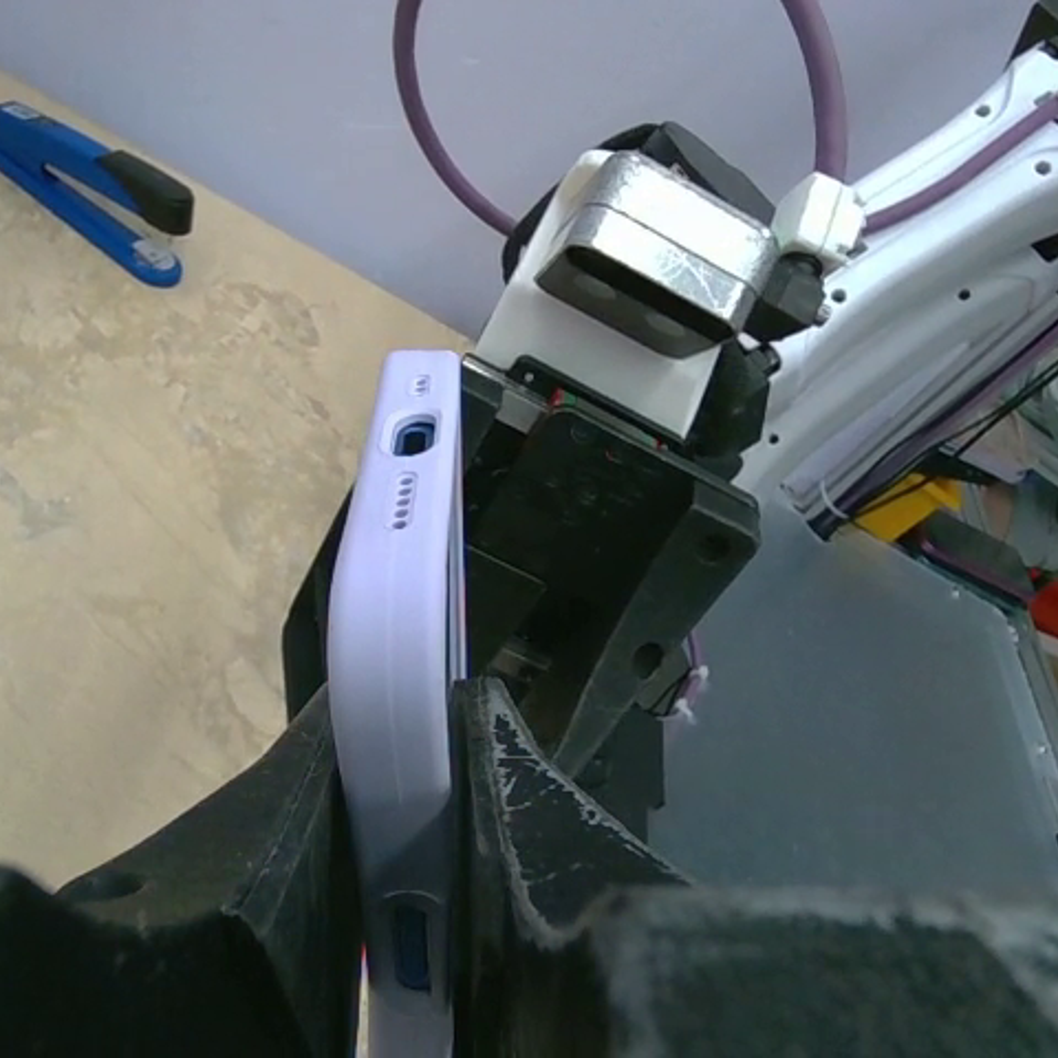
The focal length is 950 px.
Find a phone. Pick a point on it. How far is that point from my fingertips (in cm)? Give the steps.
Where the fingertips would meet: at (418, 698), depth ≈ 14.8 cm
Phone: at (397, 596), depth ≈ 9.6 cm
Forward = object depth - fingertip depth = 9.6 - 14.8 = -5.2 cm
Right of the fingertips ≈ 0.1 cm
Down from the fingertips ≈ -1.9 cm
Distance = sqrt(forward^2 + right^2 + down^2) = sqrt((-5.2)^2 + 0.1^2 + (-1.9)^2) = 5.5 cm
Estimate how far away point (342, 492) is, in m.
0.59
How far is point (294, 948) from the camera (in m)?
0.07
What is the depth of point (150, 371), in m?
0.57
